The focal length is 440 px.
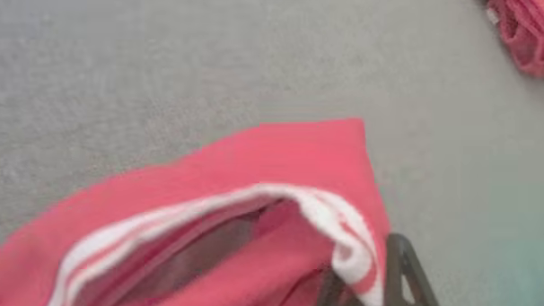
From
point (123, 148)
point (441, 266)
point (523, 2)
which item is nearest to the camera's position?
point (123, 148)

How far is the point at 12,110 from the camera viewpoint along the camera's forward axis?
0.235 metres

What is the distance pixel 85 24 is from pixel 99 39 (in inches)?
0.42

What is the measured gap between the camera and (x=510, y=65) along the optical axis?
46.9 centimetres

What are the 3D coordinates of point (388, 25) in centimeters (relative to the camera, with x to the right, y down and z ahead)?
(10.1, -11.1, 38.5)

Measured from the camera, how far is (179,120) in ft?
0.868

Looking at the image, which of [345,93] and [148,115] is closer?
[148,115]

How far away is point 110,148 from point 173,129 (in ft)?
0.110

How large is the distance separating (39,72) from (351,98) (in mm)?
189

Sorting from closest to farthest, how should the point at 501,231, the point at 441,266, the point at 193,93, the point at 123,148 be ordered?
1. the point at 123,148
2. the point at 193,93
3. the point at 441,266
4. the point at 501,231

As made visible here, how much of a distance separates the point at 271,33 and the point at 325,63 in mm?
43

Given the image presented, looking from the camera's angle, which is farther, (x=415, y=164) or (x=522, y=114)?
(x=522, y=114)

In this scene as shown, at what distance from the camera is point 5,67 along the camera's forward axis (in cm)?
24.3

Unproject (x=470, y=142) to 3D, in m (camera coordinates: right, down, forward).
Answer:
(0.179, -0.012, 0.377)

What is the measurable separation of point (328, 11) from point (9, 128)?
22.9 cm

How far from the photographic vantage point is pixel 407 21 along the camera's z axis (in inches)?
15.76

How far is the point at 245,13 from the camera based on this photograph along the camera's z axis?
0.318 metres

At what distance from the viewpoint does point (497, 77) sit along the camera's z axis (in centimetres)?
44.3

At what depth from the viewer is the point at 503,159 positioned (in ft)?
1.298

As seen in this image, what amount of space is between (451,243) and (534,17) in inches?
10.92

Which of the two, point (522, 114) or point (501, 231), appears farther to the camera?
point (522, 114)

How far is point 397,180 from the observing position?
0.317 metres

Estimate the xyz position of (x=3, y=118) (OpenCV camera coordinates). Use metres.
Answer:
(-0.120, -0.014, 0.231)
